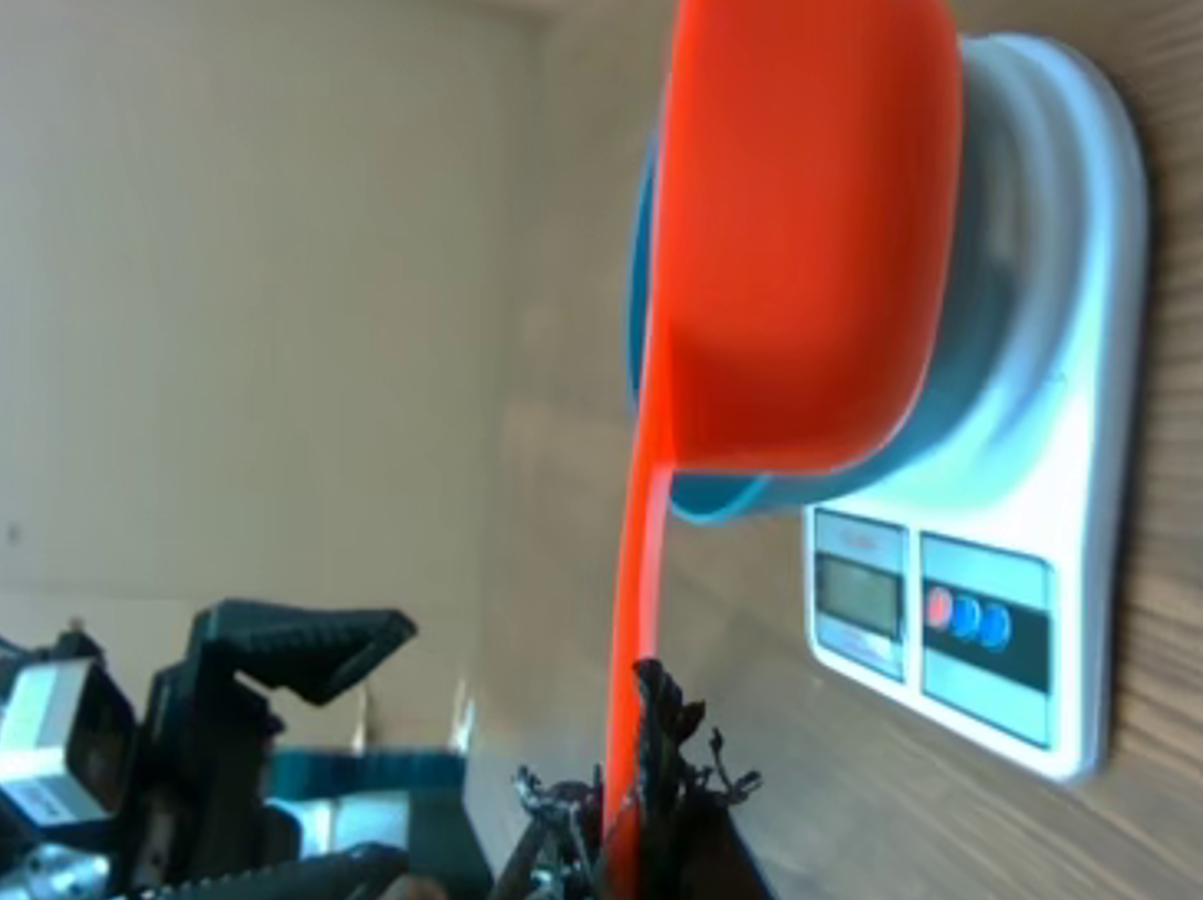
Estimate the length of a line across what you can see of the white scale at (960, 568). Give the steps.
Physical size ≈ 21.1 cm
Opposite edges: (946, 726), (1006, 37)
Size in pixels = √((1006 − 946)² + (726 − 37)²) = 692 px
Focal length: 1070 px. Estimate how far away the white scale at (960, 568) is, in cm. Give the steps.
Distance = focal length × physical size ÷ size in pixels = 1070 × 21.1 ÷ 692 = 32.6 cm
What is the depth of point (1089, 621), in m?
0.288
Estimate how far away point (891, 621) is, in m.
0.372
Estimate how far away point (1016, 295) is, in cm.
28.5
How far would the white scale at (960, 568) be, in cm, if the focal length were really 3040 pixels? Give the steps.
Distance = focal length × physical size ÷ size in pixels = 3040 × 21.1 ÷ 692 = 92.7 cm
